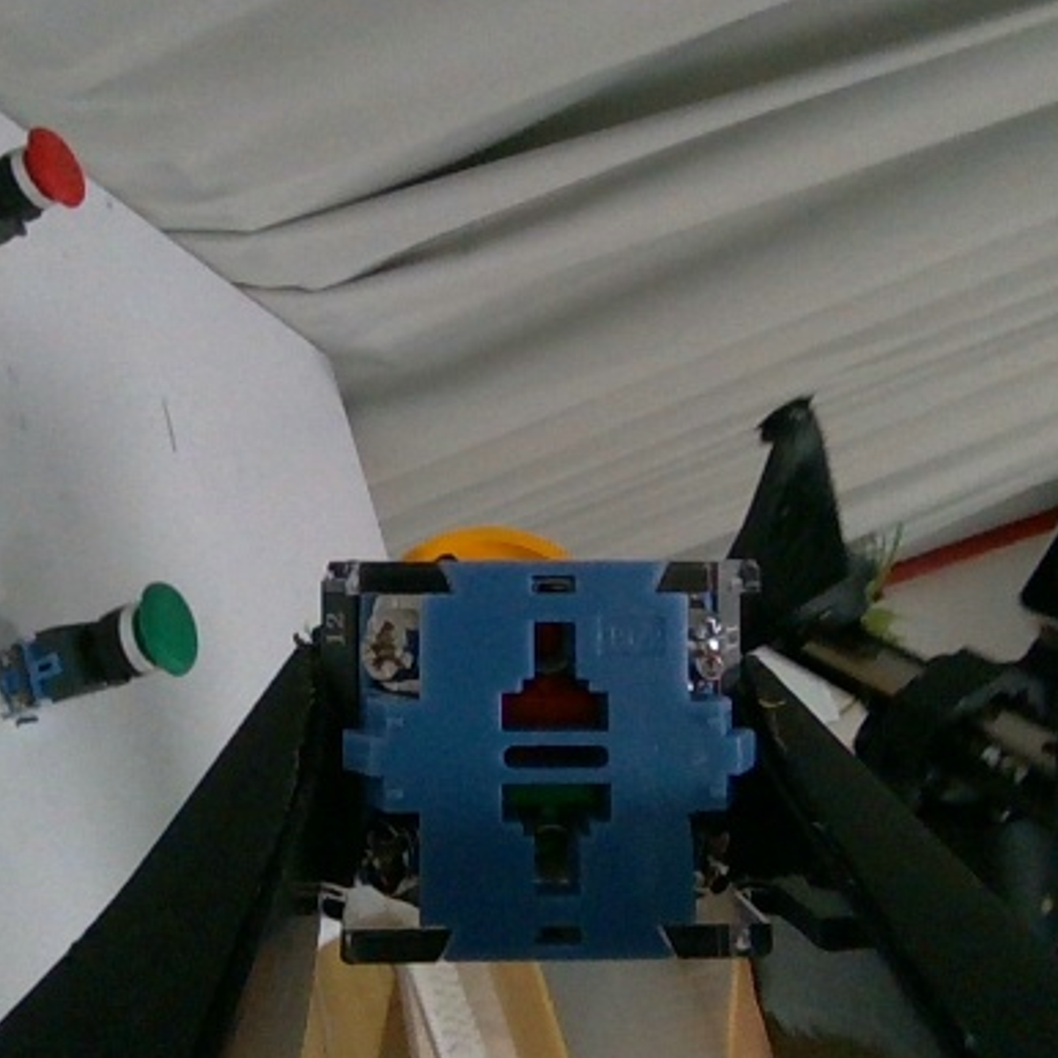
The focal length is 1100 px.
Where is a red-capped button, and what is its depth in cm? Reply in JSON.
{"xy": [50, 160], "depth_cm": 47.3}
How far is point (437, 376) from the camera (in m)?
1.06
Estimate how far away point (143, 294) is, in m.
0.69
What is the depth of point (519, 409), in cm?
106.7
